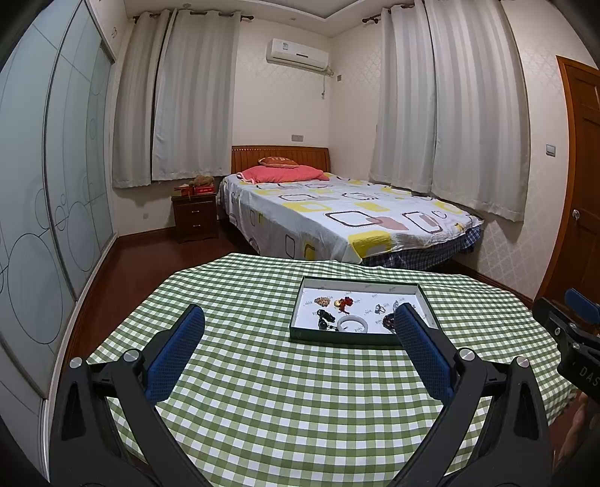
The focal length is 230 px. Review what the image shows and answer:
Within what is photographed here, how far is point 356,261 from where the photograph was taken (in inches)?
32.29

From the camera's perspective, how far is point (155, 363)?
0.065 metres

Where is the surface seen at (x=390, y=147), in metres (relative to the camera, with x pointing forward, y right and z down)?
(2.093, 0.919, -0.962)

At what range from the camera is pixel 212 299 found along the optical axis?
0.562 meters

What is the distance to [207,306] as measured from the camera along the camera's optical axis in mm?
531

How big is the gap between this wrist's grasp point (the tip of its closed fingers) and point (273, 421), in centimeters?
27.5

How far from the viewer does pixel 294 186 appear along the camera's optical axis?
1985 millimetres

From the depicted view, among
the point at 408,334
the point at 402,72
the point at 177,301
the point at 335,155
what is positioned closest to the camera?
the point at 408,334

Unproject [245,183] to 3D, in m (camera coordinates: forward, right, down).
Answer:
(2.115, -0.526, -0.557)

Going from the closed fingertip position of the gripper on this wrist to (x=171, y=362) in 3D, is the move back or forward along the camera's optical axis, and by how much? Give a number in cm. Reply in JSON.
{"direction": "back", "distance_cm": 5.6}

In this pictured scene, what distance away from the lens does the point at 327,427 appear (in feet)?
0.851

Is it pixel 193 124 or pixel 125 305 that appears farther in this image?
pixel 193 124

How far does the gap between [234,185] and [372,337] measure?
1985mm

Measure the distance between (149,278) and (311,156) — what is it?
2428 mm

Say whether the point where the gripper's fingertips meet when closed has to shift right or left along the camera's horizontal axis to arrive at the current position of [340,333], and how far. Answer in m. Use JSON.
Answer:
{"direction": "right", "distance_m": 0.079}

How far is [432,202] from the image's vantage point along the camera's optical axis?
5.400 ft

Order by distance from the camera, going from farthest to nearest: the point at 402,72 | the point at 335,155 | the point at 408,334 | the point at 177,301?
1. the point at 335,155
2. the point at 402,72
3. the point at 177,301
4. the point at 408,334

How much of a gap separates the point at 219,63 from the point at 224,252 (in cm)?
209.7

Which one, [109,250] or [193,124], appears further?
[193,124]

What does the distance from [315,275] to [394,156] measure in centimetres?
193.0

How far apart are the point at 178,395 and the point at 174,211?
2095 mm

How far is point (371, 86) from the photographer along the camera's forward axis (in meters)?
2.169

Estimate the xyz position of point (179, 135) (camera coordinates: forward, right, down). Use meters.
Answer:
(2.010, -1.279, -1.123)

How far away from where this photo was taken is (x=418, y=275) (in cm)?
74.4

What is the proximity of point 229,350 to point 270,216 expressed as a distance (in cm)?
101.1

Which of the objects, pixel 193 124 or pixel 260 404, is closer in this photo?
pixel 260 404

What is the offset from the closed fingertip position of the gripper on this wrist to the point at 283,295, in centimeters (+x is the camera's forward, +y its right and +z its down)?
(46.6, -4.4, 10.6)
